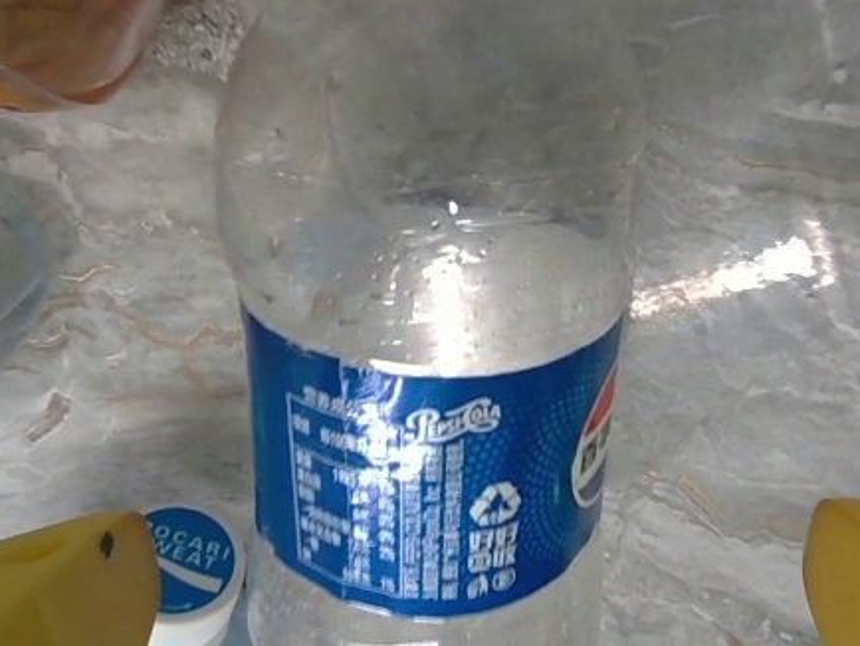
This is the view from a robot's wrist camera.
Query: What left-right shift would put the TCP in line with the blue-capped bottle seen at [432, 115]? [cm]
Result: 0.5 left
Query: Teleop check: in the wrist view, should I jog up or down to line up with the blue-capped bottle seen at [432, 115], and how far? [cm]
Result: 4.9 up
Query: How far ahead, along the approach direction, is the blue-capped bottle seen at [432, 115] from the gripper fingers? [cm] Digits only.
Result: 1.5
